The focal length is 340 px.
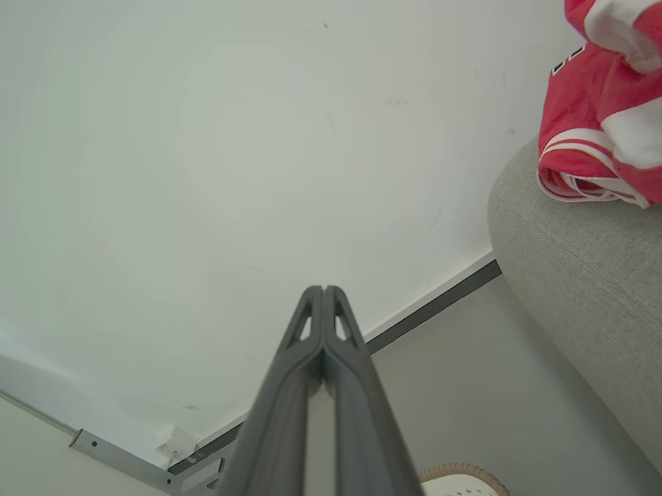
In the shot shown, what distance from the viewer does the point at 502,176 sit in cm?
41.3

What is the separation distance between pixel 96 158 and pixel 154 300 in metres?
0.317

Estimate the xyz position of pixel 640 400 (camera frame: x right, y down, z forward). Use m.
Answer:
(0.207, 0.101, 0.210)

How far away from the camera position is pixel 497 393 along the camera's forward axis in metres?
0.559

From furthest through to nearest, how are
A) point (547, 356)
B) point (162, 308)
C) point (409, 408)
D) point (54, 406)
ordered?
point (54, 406)
point (162, 308)
point (409, 408)
point (547, 356)

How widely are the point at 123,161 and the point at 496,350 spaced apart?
2.540 feet

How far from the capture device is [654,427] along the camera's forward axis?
20.2 centimetres

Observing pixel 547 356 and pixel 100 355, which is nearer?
pixel 547 356

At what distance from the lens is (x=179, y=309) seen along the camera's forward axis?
0.769m

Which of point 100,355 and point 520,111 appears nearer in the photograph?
point 520,111

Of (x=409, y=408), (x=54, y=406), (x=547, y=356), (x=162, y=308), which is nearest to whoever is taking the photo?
(x=547, y=356)

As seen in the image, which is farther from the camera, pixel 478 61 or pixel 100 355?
pixel 100 355

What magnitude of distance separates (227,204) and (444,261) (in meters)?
0.462

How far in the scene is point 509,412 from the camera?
1.714 ft

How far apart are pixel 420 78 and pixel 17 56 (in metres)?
0.649

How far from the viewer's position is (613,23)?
171 mm

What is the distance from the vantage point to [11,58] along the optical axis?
1.748 ft

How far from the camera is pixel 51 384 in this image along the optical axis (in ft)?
2.876

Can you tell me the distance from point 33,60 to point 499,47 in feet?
2.443

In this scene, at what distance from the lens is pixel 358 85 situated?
1.877 ft

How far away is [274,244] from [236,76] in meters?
0.305

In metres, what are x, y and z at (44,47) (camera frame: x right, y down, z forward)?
(-0.452, -0.317, 0.529)

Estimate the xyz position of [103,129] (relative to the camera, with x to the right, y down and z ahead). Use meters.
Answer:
(-0.396, -0.206, 0.592)
